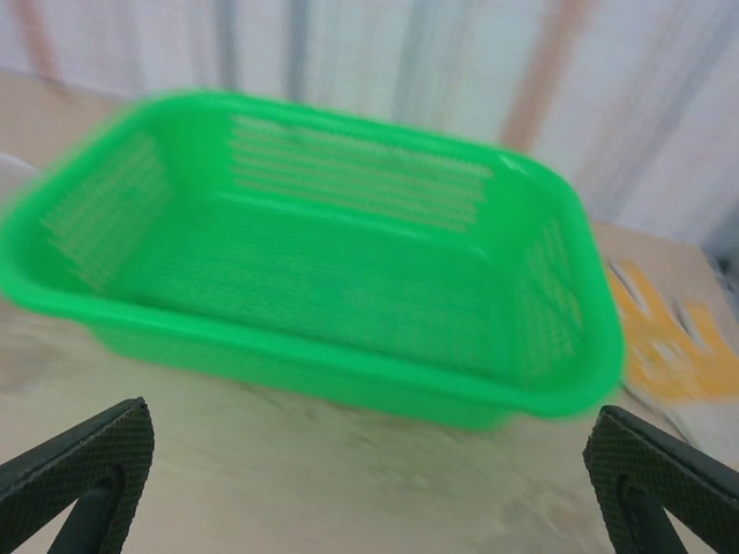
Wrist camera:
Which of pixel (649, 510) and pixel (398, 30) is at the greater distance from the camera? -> pixel (398, 30)
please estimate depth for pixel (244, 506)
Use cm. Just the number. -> 26.1
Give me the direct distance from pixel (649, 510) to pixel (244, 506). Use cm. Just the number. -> 23.6
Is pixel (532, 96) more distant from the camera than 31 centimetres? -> Yes
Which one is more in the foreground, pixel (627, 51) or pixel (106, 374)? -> pixel (106, 374)
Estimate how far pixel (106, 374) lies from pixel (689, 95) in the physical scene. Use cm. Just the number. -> 57.1
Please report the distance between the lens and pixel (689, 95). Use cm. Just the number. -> 44.7
